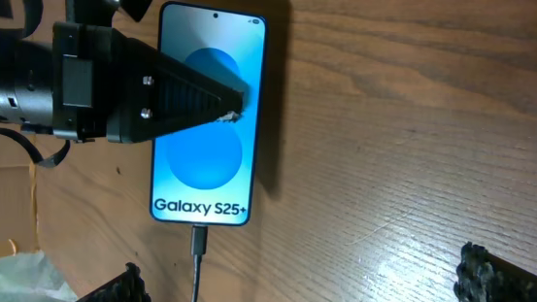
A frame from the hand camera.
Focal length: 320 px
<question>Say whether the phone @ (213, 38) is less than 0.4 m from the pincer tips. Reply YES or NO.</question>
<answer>YES</answer>
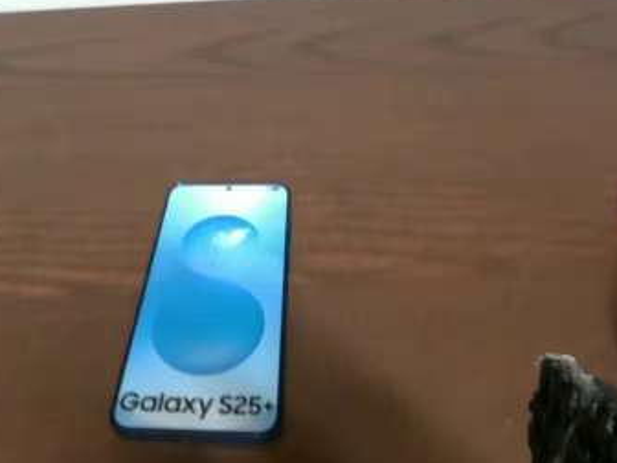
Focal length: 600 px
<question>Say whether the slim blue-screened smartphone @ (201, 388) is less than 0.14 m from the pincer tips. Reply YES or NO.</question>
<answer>NO</answer>
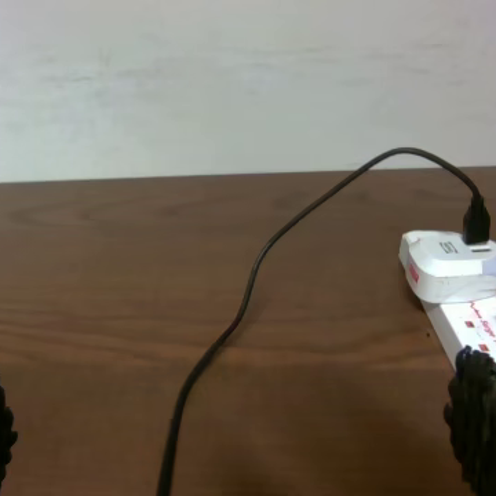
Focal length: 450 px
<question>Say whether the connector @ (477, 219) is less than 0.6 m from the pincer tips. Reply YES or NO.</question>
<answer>YES</answer>
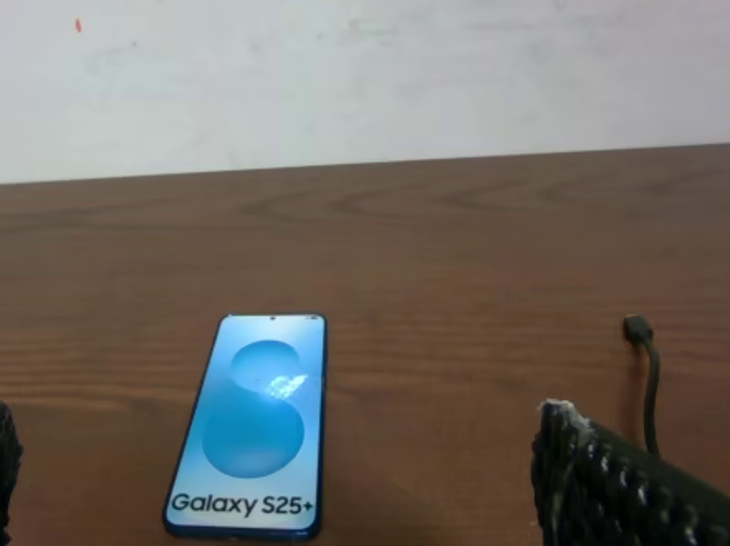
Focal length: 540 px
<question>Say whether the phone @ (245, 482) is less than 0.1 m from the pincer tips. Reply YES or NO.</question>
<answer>NO</answer>
